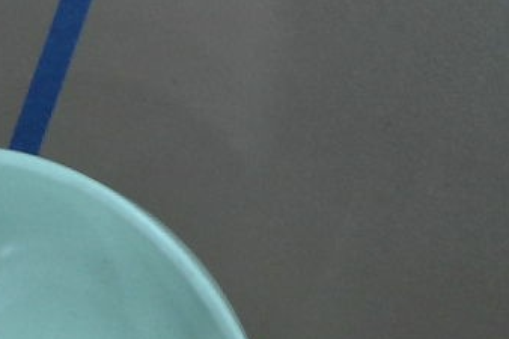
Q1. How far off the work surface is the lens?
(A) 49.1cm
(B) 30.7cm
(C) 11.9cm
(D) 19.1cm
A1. D

